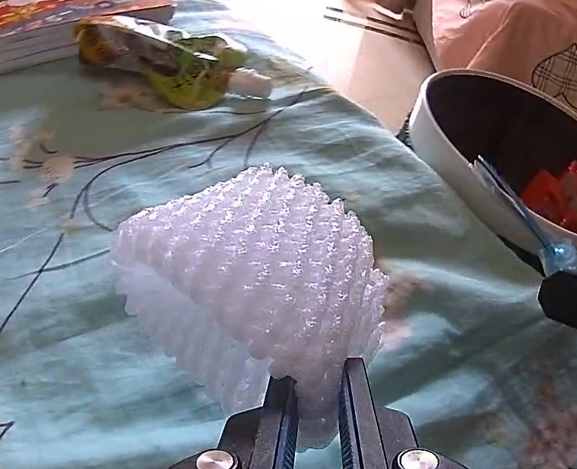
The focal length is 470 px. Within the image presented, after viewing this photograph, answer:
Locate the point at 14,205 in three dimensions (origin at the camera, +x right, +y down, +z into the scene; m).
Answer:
(-0.140, -0.016, 0.211)

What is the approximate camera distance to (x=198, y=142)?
0.267 m

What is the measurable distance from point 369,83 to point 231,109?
49.67 inches

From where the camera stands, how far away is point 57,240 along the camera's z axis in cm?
20.3

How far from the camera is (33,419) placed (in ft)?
0.476

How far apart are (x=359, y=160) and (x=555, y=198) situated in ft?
0.601

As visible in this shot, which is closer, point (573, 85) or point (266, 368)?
point (266, 368)

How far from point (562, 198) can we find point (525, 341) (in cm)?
18.9

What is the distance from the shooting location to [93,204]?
0.726 feet

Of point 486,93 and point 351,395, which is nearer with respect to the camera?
point 351,395

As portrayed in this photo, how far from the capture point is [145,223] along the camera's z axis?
11.8cm

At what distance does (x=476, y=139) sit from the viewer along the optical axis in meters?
0.393

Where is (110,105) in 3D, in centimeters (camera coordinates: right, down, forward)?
(-11.4, -8.3, 27.9)

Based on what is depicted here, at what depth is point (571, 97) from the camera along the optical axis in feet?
3.656

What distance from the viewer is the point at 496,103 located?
0.380 meters

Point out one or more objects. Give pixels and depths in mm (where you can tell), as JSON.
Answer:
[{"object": "white foam net", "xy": [252, 264]}, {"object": "crumpled green pouch", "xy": [160, 59], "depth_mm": 292}]

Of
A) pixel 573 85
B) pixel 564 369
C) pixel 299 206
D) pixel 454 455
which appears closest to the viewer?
pixel 299 206

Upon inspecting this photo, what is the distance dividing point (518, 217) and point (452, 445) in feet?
0.451
